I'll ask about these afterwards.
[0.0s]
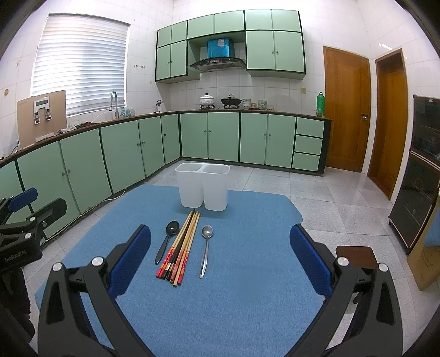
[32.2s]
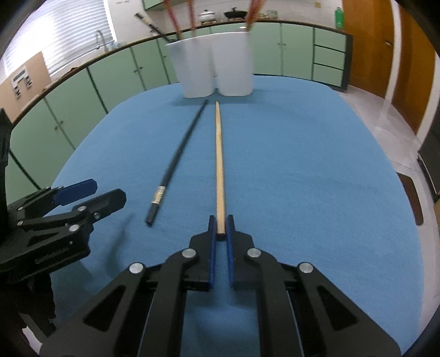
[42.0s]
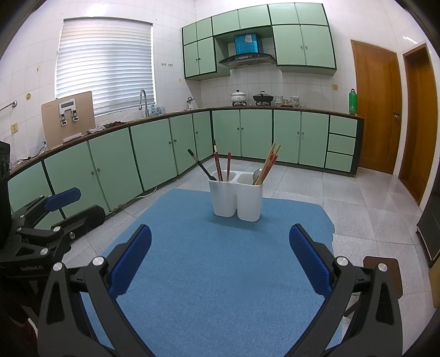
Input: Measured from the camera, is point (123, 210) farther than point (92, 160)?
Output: yes
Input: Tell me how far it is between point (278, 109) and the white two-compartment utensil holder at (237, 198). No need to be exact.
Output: 182 centimetres
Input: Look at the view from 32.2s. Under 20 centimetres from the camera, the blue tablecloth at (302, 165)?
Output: yes
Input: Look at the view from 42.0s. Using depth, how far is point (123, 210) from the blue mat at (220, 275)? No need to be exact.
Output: 147 centimetres
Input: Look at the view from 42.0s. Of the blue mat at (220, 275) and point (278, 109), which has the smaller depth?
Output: the blue mat at (220, 275)
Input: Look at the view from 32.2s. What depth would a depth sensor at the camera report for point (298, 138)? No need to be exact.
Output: 18 centimetres
